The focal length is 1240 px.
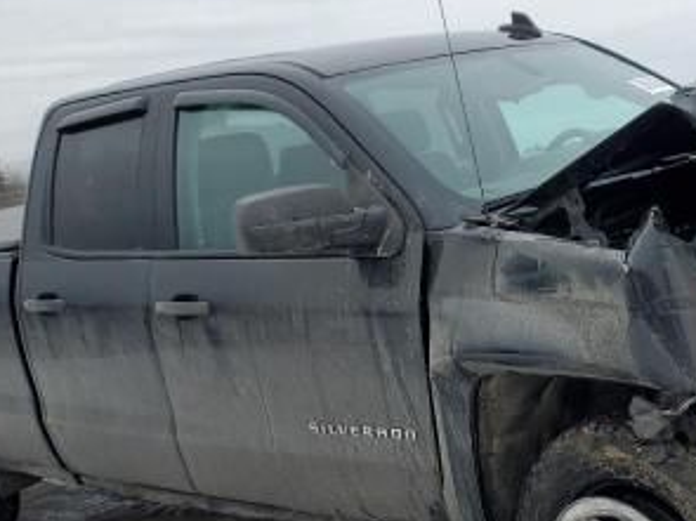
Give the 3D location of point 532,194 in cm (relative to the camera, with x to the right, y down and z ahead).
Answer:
(51, -19, 344)

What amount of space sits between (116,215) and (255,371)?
3.27 feet

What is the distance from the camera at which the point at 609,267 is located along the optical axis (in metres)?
2.96

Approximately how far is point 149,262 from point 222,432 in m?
0.67

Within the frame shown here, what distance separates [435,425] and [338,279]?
55 cm

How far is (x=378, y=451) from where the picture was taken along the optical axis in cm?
371

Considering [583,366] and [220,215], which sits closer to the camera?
[583,366]

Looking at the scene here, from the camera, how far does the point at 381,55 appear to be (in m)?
4.36

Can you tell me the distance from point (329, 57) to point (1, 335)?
1921 mm

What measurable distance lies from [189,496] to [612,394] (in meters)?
1.91

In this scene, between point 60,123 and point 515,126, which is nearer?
point 515,126

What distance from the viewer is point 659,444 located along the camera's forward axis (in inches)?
119

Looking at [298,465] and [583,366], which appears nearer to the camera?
[583,366]

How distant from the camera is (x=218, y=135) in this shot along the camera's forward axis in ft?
14.2

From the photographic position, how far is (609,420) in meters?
3.16

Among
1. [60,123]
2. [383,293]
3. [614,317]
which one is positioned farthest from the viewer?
[60,123]

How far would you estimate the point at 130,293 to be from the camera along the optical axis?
178 inches

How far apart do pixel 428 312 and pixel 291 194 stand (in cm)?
52

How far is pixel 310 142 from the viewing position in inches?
155

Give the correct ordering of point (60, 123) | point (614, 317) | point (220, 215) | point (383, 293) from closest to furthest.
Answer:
point (614, 317) < point (383, 293) < point (220, 215) < point (60, 123)

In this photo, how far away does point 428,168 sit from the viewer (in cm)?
372

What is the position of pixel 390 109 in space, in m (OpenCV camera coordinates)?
(0.14, -0.48, 3.97)

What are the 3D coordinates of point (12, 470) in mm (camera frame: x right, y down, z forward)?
(-1456, 924, 5606)
